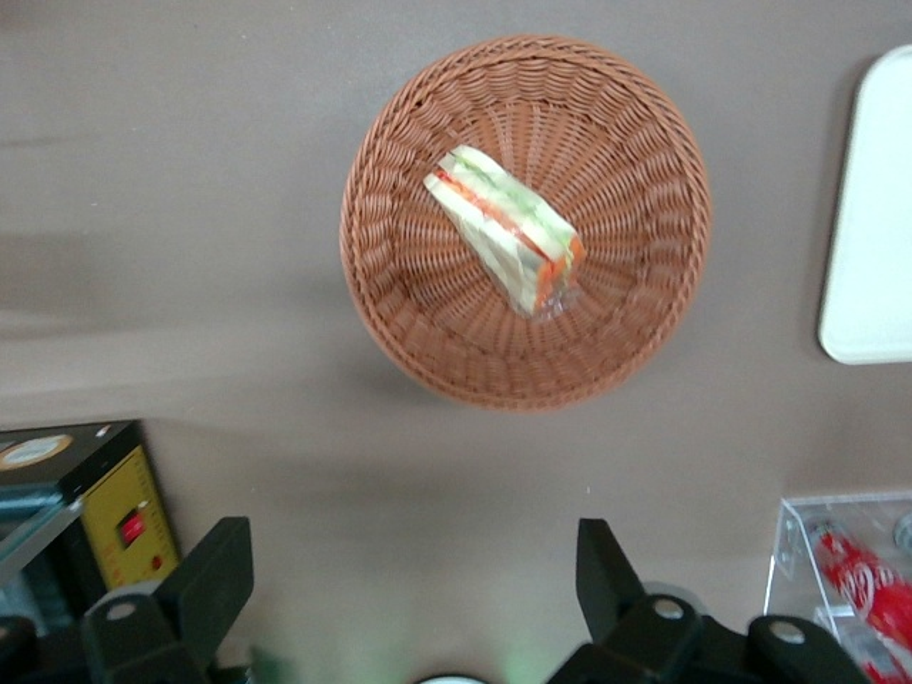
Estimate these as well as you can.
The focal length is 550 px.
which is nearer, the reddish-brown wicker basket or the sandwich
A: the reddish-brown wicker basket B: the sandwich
B: the sandwich
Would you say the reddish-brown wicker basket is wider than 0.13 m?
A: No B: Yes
B: Yes
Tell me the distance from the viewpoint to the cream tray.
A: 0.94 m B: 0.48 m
B: 0.48 m
